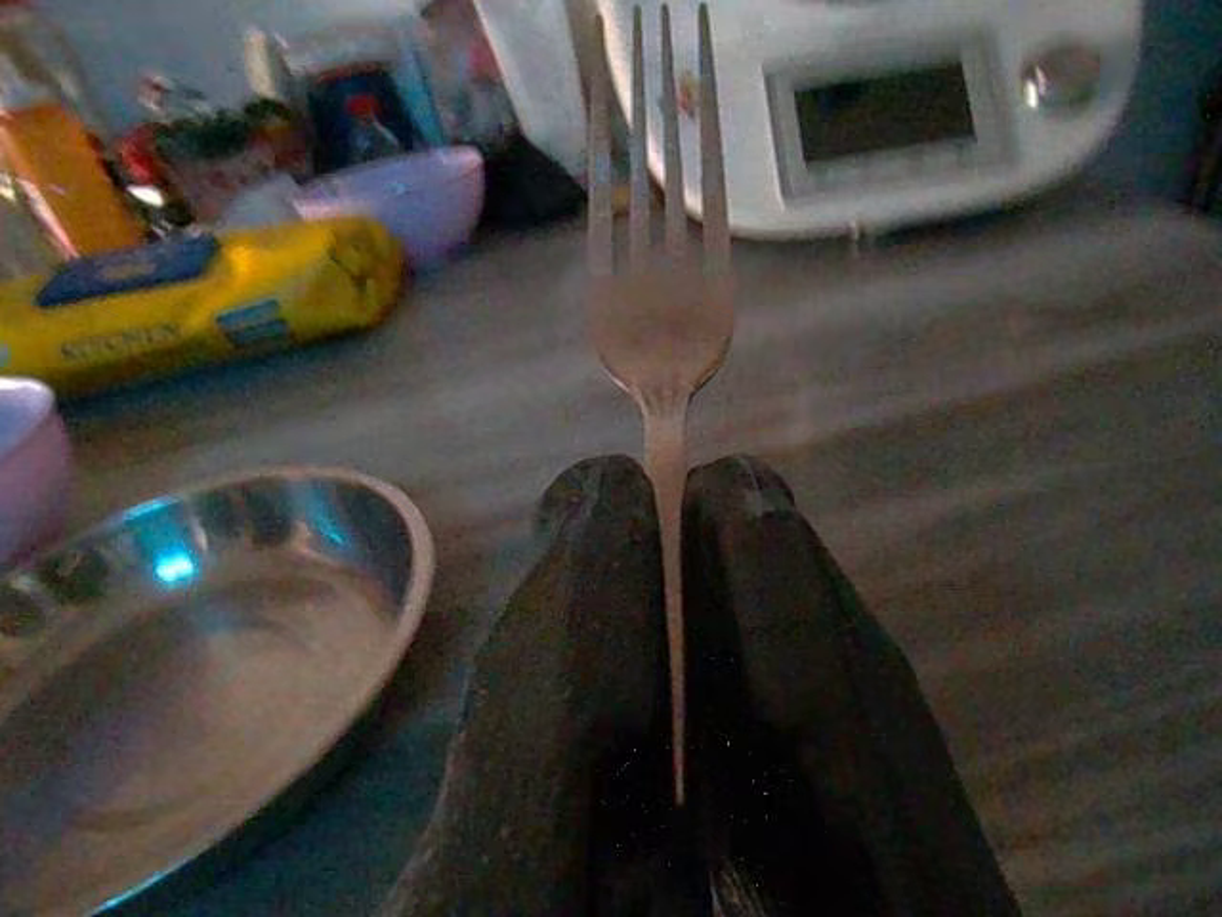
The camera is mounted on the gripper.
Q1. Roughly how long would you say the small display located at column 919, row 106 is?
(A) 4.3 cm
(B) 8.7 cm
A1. B

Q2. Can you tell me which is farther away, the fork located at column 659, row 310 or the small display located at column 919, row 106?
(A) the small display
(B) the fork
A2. A

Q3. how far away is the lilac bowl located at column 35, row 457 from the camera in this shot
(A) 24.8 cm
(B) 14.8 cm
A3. A

